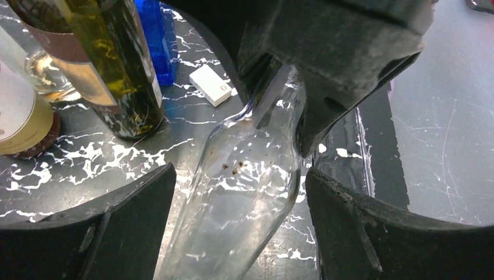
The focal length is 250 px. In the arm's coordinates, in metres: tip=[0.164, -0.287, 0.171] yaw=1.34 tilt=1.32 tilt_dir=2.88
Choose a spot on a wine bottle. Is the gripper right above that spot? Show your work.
Wine bottle: at (88, 32)
Where the gripper would land: (238, 172)
Gap right in the image ≈ -0.101 m
Gap up in the image ≈ 0.086 m
Image right, in the arm's axes = (cos(yaw), sin(yaw)) = (cos(1.34), sin(1.34)) = (0.229, 0.973)
Image up, in the arm's axes = (-sin(yaw), cos(yaw)) = (-0.973, 0.229)
Move = gap right · image right + gap up · image up = -0.101 · (0.229, 0.973) + 0.086 · (-0.973, 0.229) = (-0.107, -0.079) m
New position = tip + move = (0.164, -0.287) + (-0.107, -0.079) = (0.057, -0.366) m
Distance to move = √((-0.107)² + (-0.079)²) = 0.133 m
Lined up (within 0.02 m)? 0.133 ≥ 0.02, so no
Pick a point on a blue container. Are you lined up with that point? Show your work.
Blue container: at (155, 11)
Where the gripper would land: (238, 172)
Gap right in the image ≈ -0.080 m
Gap up in the image ≈ 0.175 m
Image right, in the arm's axes = (cos(yaw), sin(yaw)) = (cos(1.34), sin(1.34)) = (0.229, 0.973)
Image up, in the arm's axes = (-sin(yaw), cos(yaw)) = (-0.973, 0.229)
Move = gap right · image right + gap up · image up = -0.080 · (0.229, 0.973) + 0.175 · (-0.973, 0.229) = (-0.189, -0.038) m
New position = tip + move = (0.164, -0.287) + (-0.189, -0.038) = (-0.025, -0.325) m
Distance to move = √((-0.189)² + (-0.038)²) = 0.193 m
Lined up (within 0.02 m)? 0.193 ≥ 0.02, so no
